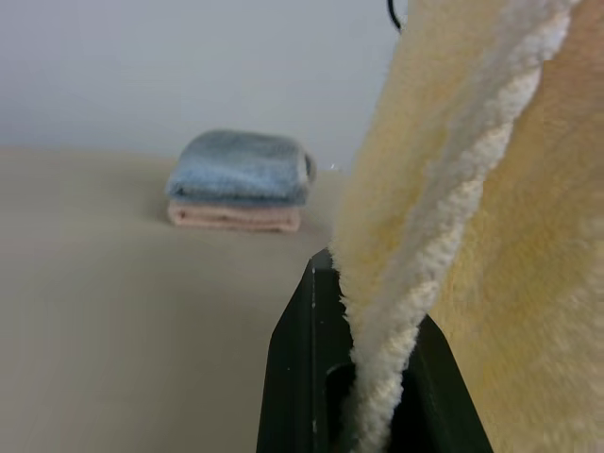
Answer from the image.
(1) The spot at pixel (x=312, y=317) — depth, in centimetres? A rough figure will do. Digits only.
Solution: 6
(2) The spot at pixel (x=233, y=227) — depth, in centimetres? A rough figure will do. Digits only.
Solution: 41
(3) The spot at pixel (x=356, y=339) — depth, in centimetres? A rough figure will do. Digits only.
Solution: 6
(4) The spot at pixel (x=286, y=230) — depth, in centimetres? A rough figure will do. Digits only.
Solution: 43
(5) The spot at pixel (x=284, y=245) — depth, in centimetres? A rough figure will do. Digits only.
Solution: 40
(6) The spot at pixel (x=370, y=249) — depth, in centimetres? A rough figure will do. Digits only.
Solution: 7
